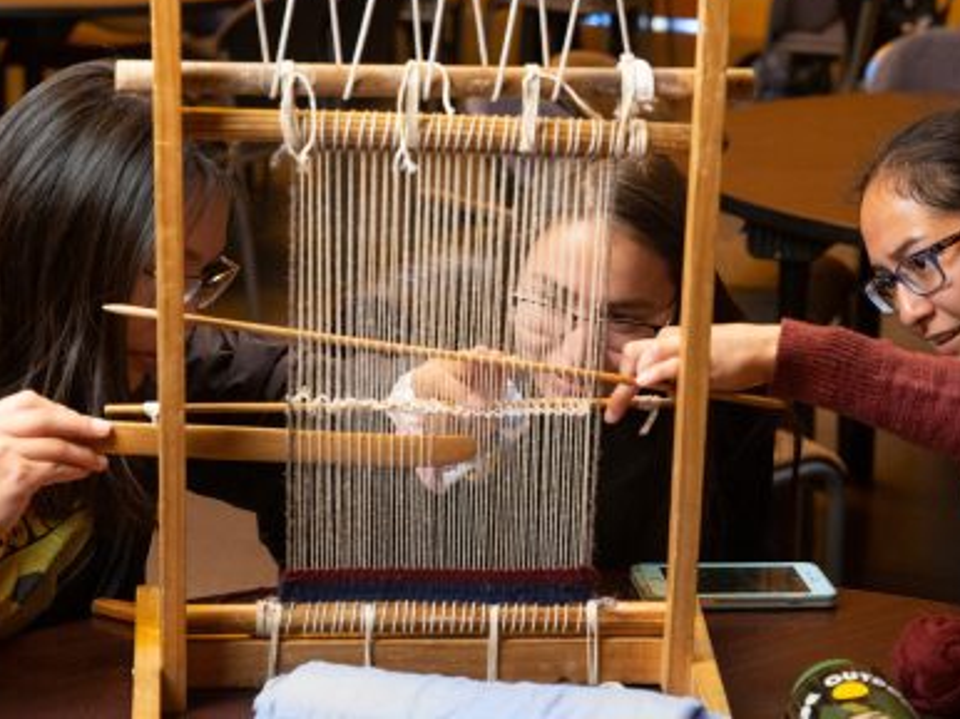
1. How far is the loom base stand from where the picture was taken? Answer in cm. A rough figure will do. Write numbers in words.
two hundred twenty-three centimetres
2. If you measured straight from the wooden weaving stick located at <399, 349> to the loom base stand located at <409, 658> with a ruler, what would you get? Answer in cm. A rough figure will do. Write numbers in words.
twenty-four centimetres
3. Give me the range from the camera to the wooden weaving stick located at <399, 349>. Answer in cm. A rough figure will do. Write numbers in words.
two hundred fifteen centimetres
